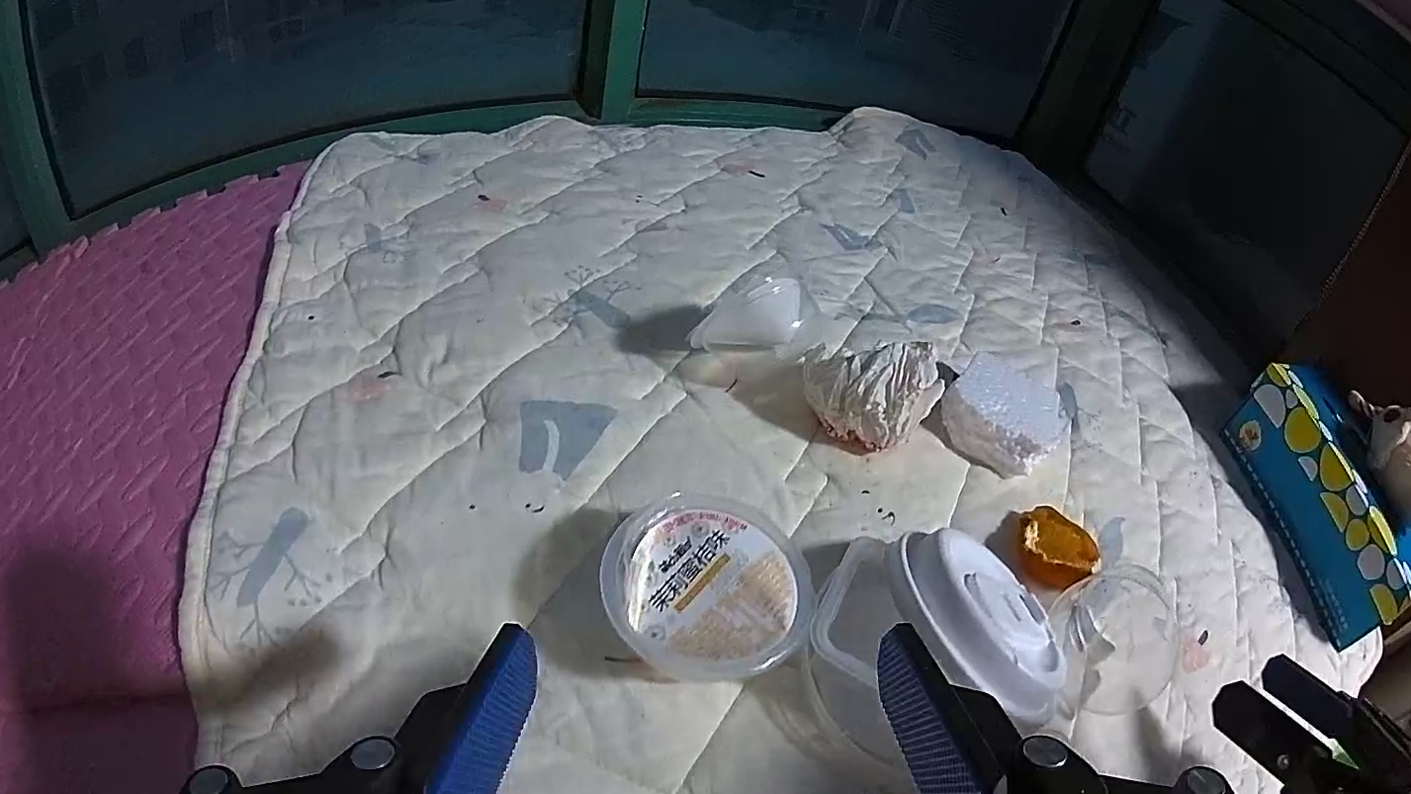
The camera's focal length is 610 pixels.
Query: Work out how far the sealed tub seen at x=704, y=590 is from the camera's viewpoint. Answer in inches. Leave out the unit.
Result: 7.9
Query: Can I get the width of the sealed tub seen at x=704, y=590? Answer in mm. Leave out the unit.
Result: 71
